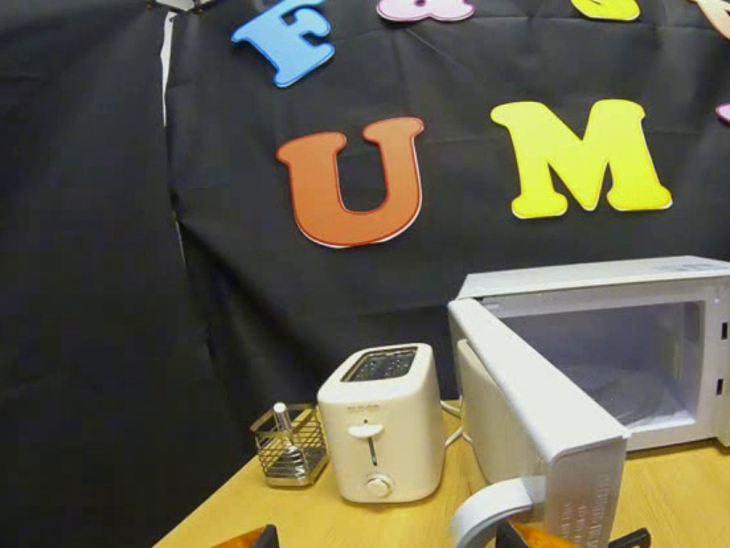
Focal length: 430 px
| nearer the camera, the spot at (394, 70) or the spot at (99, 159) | the spot at (99, 159) |
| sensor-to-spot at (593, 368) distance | 587 mm |
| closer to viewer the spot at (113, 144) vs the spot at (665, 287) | the spot at (665, 287) |
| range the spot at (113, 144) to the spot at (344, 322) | 683 mm |
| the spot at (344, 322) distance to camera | 873 mm |
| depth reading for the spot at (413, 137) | 863 mm |
